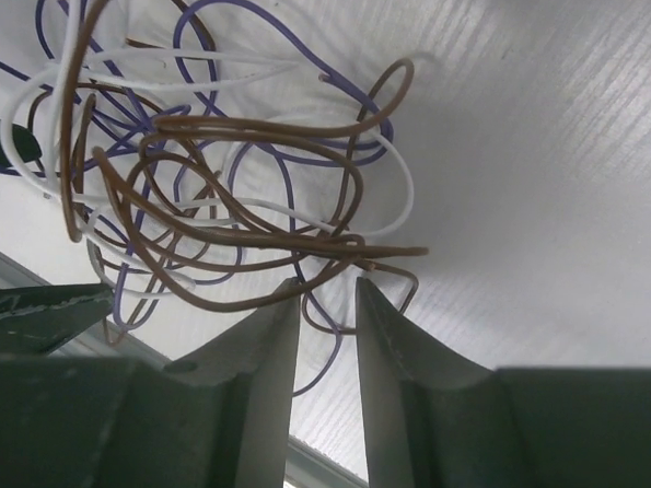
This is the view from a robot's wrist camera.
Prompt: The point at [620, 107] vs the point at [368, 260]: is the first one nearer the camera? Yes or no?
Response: yes

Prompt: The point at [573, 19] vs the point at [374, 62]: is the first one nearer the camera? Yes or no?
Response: yes

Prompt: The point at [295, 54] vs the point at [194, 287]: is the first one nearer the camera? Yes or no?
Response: yes

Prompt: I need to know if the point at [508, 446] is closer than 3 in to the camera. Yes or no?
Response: yes

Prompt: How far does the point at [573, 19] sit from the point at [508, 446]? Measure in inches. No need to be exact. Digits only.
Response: 4

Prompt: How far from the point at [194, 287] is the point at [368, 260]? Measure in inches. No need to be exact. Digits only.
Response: 3

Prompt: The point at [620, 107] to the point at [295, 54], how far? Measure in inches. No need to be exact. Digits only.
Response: 3

